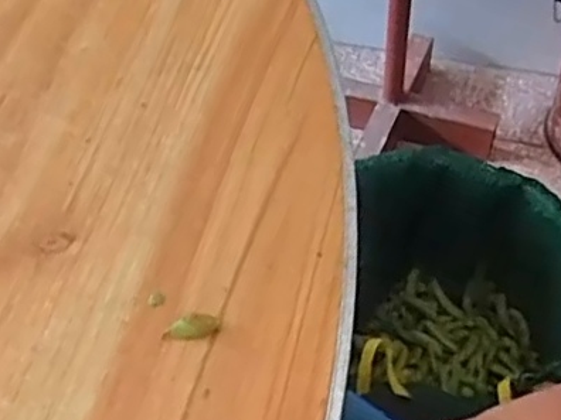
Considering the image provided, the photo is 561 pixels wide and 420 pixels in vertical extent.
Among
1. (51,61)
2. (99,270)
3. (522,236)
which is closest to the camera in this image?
(99,270)

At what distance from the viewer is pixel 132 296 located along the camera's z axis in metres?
0.36

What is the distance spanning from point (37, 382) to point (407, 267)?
2.258ft

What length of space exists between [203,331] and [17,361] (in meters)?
0.08

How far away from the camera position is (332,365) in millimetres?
341

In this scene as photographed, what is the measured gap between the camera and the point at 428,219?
0.93 metres

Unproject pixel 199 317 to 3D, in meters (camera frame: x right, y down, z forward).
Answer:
(-0.035, 0.045, 0.350)

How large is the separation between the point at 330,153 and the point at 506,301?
0.63 m

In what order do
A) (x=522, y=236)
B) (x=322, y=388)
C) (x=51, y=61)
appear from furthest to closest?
1. (x=522, y=236)
2. (x=51, y=61)
3. (x=322, y=388)

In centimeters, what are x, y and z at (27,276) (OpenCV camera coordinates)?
(-11.6, 3.0, 37.1)

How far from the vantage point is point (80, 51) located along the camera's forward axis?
1.505ft

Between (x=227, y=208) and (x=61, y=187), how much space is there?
0.278ft

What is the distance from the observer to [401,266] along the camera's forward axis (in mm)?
981

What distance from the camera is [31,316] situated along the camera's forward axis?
0.36 meters

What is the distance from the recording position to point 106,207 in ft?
1.29

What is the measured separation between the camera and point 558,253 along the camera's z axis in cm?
85.1

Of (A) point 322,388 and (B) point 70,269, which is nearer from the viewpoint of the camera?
(A) point 322,388

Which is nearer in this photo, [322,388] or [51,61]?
[322,388]

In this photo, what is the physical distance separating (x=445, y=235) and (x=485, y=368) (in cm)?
15.3

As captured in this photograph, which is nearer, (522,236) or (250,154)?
(250,154)

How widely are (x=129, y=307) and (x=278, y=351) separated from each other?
69mm

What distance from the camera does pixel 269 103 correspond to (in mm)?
424

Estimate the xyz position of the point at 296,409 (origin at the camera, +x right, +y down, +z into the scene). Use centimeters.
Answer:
(0.6, 7.8, 32.9)
